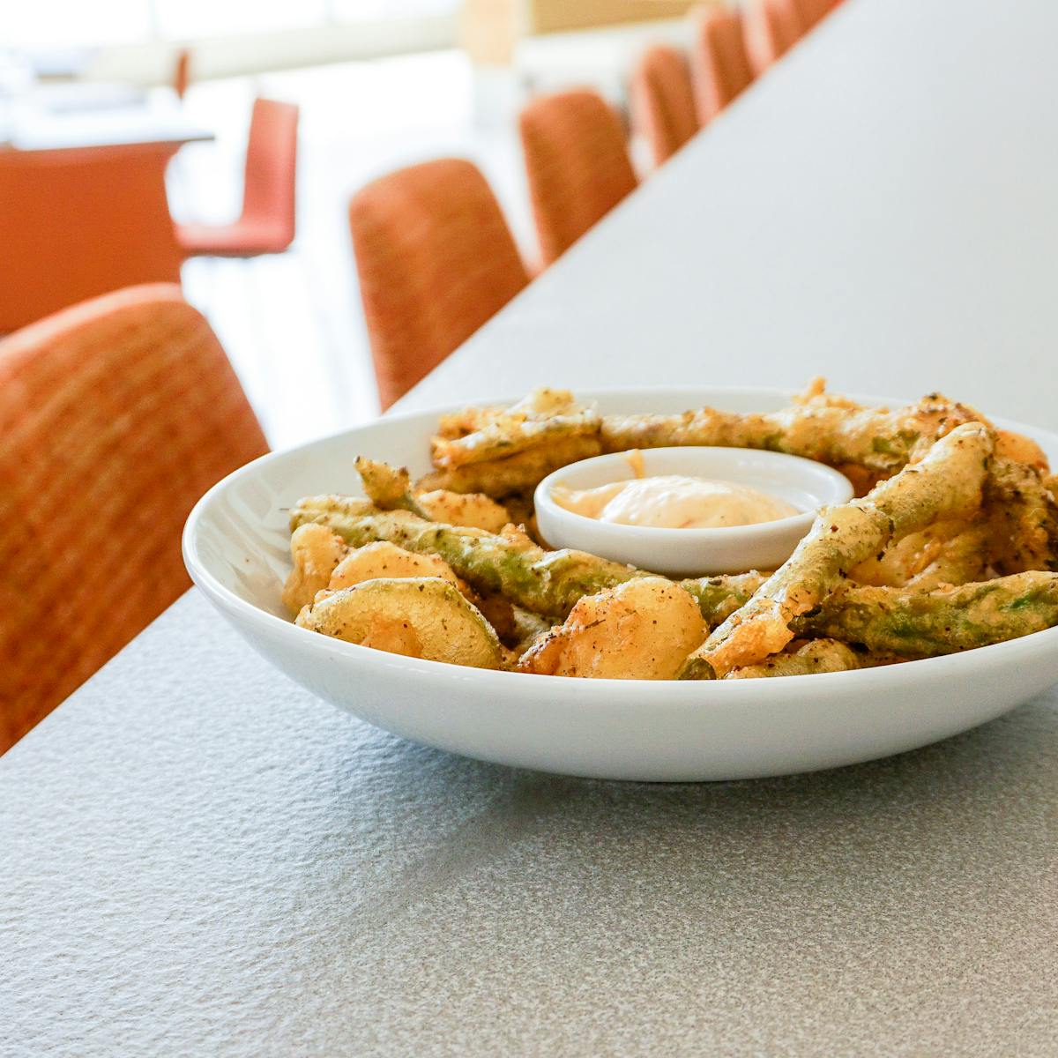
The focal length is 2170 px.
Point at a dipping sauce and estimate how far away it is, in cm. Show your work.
Position in the image: (674, 503)
Opposite edges: (551, 495), (799, 512)
Size in pixels = sqrt((799 - 551)^2 + (512 - 495)^2) = 249 px
True size ≈ 6.1 cm
Depth = focal length * true size / size in pixels = 2170 * 6.1 / 249 = 53.2 cm
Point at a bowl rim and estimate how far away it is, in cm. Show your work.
Position in the image: (689, 533)
Opposite edges: (536, 504), (851, 495)
Size in pixels = sqrt((851 - 536)^2 + (504 - 495)^2) = 315 px
True size ≈ 7.4 cm
Depth = focal length * true size / size in pixels = 2170 * 7.4 / 315 = 51.0 cm
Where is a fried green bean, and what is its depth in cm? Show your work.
Position in the image: (507, 560)
Opposite edges: (291, 512), (735, 607)
Size in pixels = sqrt((735 - 291)^2 + (607 - 512)^2) = 454 px
True size ≈ 10.5 cm
Depth = focal length * true size / size in pixels = 2170 * 10.5 / 454 = 50.2 cm
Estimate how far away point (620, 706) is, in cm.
43.3
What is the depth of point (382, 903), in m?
0.450
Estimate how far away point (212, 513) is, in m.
0.543
